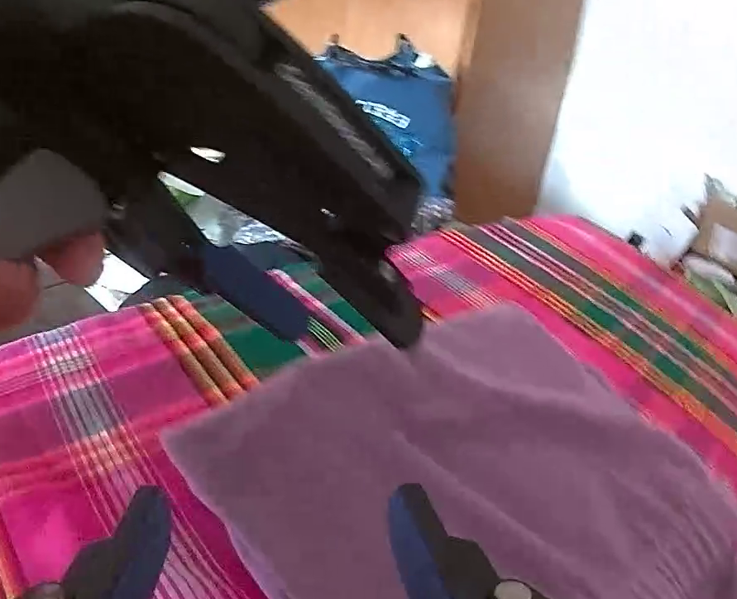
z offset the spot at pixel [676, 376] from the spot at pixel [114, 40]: 0.283 m
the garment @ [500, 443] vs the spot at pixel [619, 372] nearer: the garment @ [500, 443]
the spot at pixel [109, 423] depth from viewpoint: 0.197 m
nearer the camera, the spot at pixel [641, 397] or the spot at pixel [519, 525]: the spot at pixel [519, 525]
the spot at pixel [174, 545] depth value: 0.158 m
